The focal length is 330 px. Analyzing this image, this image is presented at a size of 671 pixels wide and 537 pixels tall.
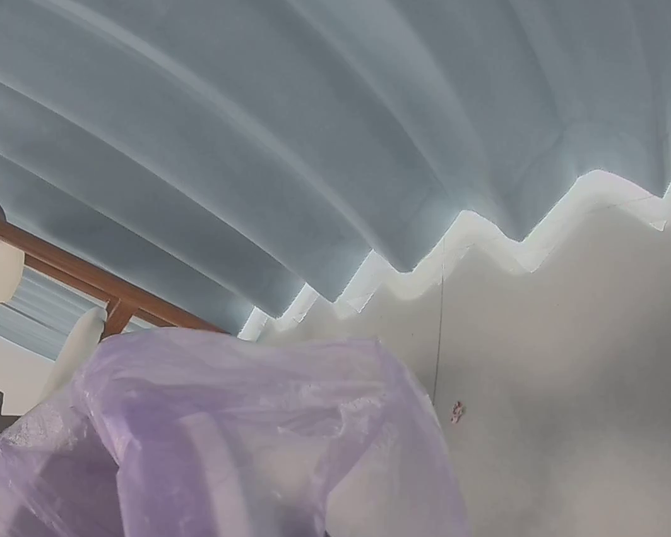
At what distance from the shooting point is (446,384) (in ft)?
1.510

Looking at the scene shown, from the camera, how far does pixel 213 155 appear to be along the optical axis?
51.2 centimetres

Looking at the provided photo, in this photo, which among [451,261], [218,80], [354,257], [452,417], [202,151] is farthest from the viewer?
[354,257]

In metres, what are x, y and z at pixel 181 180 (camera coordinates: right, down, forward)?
(-0.238, -0.151, 0.496)

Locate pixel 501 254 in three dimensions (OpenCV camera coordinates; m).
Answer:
(0.274, -0.032, 0.540)

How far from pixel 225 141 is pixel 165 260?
40.1cm

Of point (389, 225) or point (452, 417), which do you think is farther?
point (389, 225)

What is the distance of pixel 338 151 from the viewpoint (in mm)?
466

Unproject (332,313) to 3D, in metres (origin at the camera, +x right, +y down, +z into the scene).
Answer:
(-0.006, 0.098, 0.734)

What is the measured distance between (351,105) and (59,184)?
54.2cm

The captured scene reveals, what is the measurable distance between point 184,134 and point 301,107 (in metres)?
0.196

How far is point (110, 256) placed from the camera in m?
0.699

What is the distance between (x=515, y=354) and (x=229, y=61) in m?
0.511

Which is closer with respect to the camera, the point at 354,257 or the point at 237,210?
the point at 237,210

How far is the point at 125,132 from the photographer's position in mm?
434

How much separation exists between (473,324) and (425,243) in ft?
0.536

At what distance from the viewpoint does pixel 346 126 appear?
1.501 ft

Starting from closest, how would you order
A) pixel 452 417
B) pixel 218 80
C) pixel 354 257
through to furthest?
pixel 218 80 → pixel 452 417 → pixel 354 257

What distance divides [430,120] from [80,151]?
58.8cm

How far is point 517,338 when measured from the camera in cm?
43.5

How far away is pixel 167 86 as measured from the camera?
1.458ft

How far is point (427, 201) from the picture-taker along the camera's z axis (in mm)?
559

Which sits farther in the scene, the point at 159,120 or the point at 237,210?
the point at 237,210
